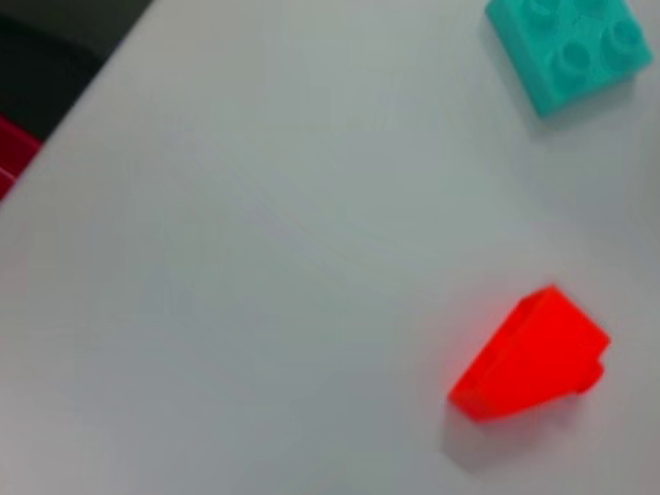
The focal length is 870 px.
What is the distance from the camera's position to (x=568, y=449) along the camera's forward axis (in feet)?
0.659

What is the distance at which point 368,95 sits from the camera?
211 millimetres

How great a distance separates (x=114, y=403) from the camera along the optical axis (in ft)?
0.594

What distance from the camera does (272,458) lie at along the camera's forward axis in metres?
0.185

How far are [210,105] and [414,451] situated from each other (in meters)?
0.091

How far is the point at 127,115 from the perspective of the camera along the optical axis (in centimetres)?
19.7

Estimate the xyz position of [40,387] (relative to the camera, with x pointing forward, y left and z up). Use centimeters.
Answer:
(17.9, 5.9, -2.9)

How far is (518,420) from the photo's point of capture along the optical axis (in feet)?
0.656

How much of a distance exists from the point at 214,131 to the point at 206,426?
0.066 meters

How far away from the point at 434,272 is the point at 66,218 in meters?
0.083

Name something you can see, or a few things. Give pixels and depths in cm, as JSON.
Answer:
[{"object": "red block", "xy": [528, 354], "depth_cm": 19.0}]

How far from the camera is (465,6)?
0.732ft

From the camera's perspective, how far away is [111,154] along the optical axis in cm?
19.4

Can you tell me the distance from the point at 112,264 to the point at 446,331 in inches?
3.00

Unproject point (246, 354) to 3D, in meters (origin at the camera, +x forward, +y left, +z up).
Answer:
(0.190, 0.018, -0.023)
